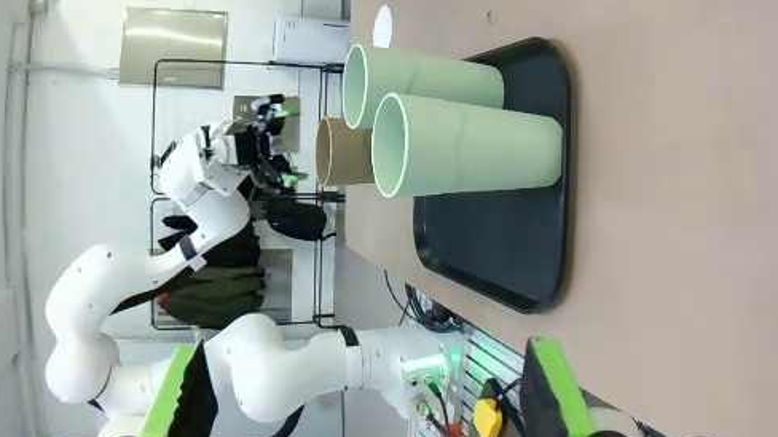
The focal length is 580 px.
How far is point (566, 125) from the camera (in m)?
0.478
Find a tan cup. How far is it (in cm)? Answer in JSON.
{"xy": [343, 147], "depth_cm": 66.8}
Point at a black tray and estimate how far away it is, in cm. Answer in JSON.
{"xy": [499, 243], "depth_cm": 60.5}
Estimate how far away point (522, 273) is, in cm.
56.1
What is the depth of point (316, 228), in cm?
415.9
